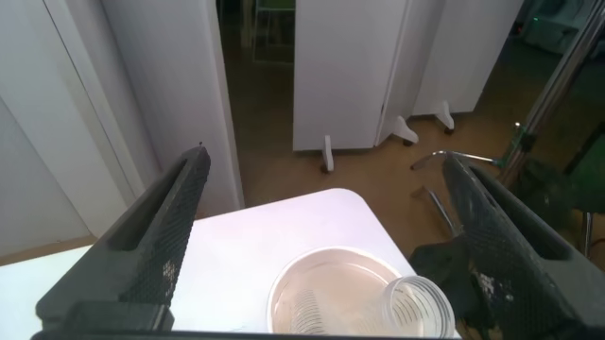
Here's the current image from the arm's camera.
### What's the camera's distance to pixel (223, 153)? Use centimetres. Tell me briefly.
The z-distance from the camera to pixel (223, 153) is 93.0 centimeters.

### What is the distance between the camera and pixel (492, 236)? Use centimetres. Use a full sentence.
From where the picture was taken, pixel (492, 236) is about 8.9 centimeters away.

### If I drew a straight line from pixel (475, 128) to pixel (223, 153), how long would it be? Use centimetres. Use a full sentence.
The segment joining pixel (475, 128) and pixel (223, 153) has a length of 146.5 centimeters.

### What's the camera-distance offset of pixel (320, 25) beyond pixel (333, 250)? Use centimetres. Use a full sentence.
The depth offset of pixel (320, 25) relative to pixel (333, 250) is 92.9 centimeters.

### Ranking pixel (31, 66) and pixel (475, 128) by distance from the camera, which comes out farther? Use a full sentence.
Between pixel (31, 66) and pixel (475, 128), the one lying at greater depth is pixel (475, 128).

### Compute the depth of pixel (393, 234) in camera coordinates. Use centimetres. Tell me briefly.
Judging by eye, pixel (393, 234) is 116.1 centimeters from the camera.

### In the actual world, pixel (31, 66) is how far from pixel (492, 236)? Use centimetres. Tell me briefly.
Straight-line distance, pixel (31, 66) to pixel (492, 236): 77.2 centimeters.

